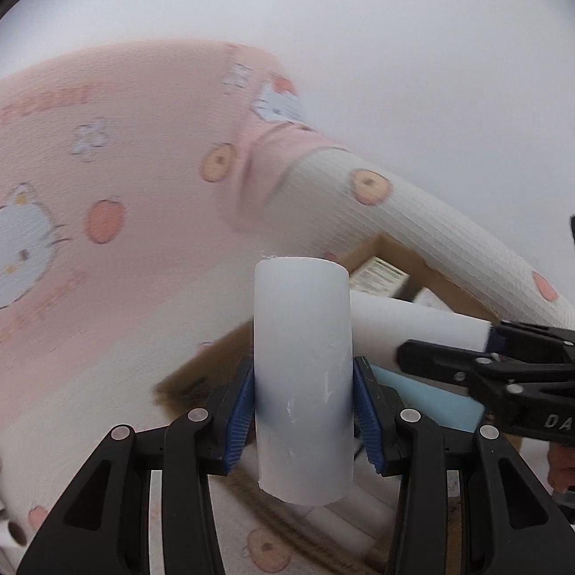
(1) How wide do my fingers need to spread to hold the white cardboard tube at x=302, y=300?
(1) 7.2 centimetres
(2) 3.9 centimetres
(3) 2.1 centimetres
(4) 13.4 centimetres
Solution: (2)
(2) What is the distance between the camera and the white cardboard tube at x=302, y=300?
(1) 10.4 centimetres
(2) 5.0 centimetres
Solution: (1)
